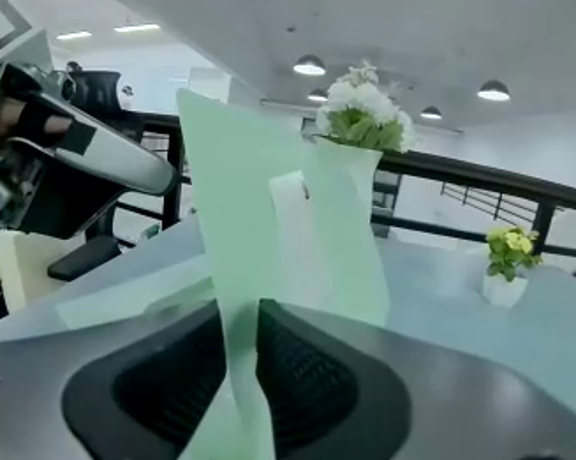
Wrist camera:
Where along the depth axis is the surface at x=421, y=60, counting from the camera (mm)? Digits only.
4178
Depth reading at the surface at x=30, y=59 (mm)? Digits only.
94
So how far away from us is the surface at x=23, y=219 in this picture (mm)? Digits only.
143
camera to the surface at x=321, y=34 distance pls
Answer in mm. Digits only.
3860
